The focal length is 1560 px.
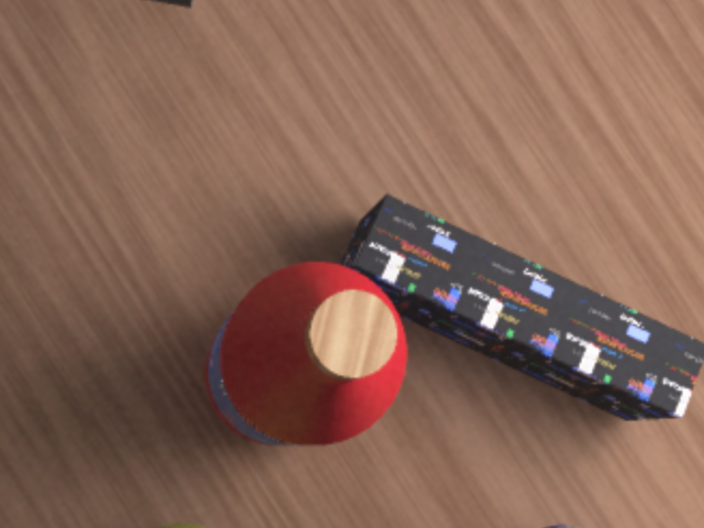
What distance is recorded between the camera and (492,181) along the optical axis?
86.4 centimetres

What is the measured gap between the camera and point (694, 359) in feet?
2.535

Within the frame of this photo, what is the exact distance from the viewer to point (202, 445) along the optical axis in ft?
2.713

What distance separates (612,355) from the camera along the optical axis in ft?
2.518

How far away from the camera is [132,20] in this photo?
0.847 m

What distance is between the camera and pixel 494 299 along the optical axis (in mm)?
763

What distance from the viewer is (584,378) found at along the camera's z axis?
0.782m
